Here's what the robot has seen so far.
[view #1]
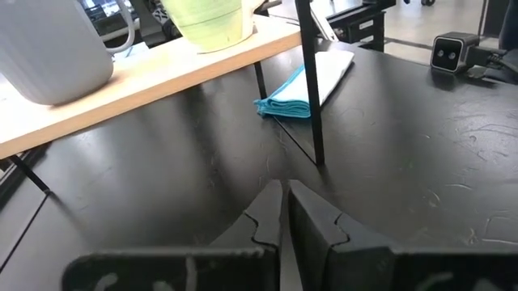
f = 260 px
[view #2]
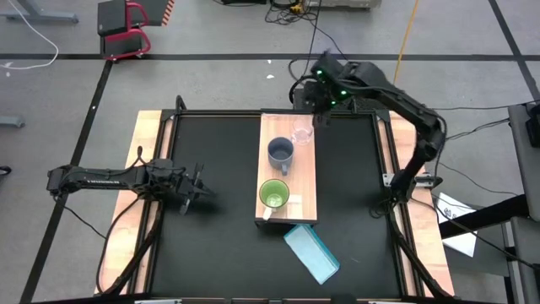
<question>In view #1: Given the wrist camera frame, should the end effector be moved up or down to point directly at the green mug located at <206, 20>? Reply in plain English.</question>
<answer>Shift up, then it points at the green mug located at <206, 20>.</answer>
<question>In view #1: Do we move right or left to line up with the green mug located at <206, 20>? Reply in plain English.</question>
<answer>Left for the green mug located at <206, 20>.</answer>
